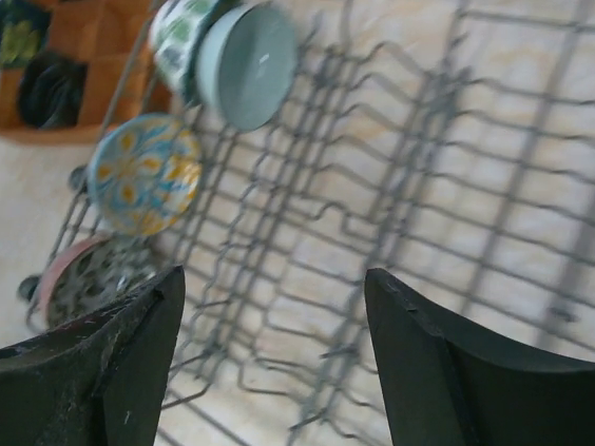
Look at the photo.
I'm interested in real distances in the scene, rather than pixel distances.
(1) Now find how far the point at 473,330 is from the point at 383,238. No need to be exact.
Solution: approximately 283 mm
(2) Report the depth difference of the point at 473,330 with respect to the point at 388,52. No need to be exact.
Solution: approximately -305 mm
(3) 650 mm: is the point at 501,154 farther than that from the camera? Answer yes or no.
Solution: no
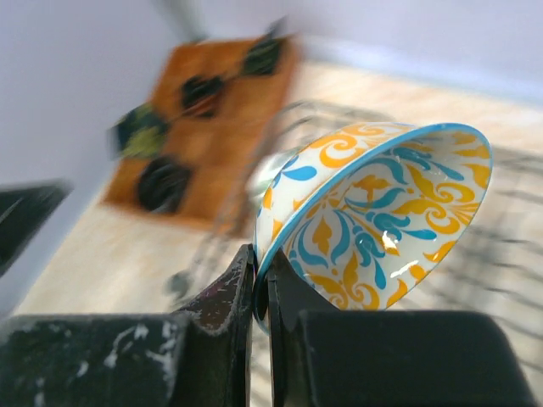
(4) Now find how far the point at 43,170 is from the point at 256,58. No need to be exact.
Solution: approximately 440 mm
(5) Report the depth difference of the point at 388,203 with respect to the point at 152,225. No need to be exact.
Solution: approximately -366 mm
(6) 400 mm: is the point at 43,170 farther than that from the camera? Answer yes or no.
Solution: yes
